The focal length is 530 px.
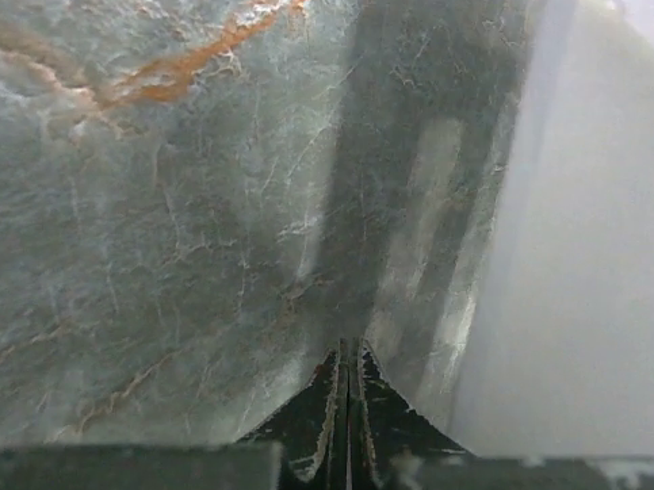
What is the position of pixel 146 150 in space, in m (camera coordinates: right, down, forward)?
(-0.031, -0.016, 0.095)

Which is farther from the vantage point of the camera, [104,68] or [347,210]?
[347,210]

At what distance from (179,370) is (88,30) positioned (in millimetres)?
70

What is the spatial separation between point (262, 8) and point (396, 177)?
0.072m

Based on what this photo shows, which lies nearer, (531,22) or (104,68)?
(104,68)

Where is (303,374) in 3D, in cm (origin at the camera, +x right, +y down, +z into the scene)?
(-0.7, 3.9, 15.9)

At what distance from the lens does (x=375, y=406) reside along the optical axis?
3.53 inches

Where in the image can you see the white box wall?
[631,247]

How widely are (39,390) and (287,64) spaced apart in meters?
0.078

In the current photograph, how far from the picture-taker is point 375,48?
0.133 meters

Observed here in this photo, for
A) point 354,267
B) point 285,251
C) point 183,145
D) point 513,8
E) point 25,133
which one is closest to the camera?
point 25,133

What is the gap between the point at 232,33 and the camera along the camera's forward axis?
0.100 metres

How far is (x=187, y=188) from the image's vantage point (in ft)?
0.340

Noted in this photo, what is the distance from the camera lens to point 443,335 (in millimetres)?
241

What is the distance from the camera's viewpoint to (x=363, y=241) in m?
0.159

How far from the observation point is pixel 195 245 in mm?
110

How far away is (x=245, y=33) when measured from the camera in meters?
0.102
